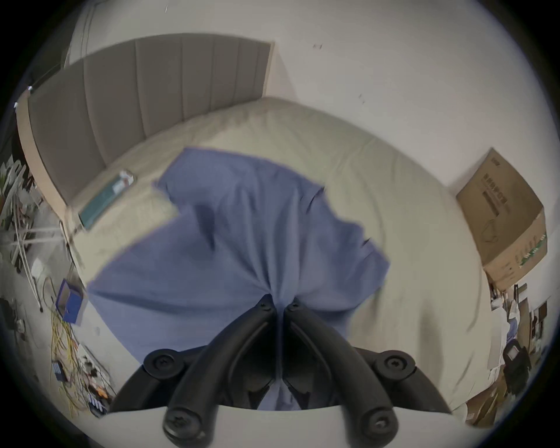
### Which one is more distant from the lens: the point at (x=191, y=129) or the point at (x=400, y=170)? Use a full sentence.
Looking at the point at (x=191, y=129) and the point at (x=400, y=170), the one further back is the point at (x=400, y=170).

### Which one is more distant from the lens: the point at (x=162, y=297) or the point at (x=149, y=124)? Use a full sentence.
Looking at the point at (x=162, y=297) and the point at (x=149, y=124), the one further back is the point at (x=149, y=124).

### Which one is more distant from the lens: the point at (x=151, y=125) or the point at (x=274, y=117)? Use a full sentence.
Looking at the point at (x=151, y=125) and the point at (x=274, y=117), the one further back is the point at (x=274, y=117).

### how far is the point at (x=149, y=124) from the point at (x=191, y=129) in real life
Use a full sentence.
The 3D distance between the point at (x=191, y=129) and the point at (x=149, y=124) comes to 14.6 centimetres.

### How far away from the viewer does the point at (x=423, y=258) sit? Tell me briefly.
The point at (x=423, y=258) is at a depth of 29.0 centimetres.

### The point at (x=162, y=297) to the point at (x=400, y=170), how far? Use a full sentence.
The 3D distance between the point at (x=162, y=297) and the point at (x=400, y=170) comes to 81.5 centimetres.

